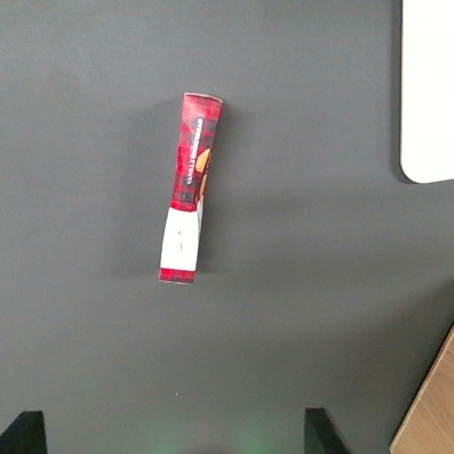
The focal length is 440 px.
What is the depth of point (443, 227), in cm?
60.8
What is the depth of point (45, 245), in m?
0.59
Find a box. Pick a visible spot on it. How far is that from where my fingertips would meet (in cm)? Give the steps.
Where the fingertips would meet: at (171, 412), depth ≈ 16.3 cm
Box: at (189, 186), depth ≈ 47.3 cm
Ahead = object depth − fingertip depth = 47.3 − 16.3 = 31.0 cm
Right of the fingertips ≈ -0.4 cm
Down from the fingertips ≈ -14.1 cm
Straight-line distance = √(ahead² + right² + down²) = √(31.0² + (-0.4)² + (-14.1)²) = 34.1 cm
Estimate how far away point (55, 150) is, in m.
0.54
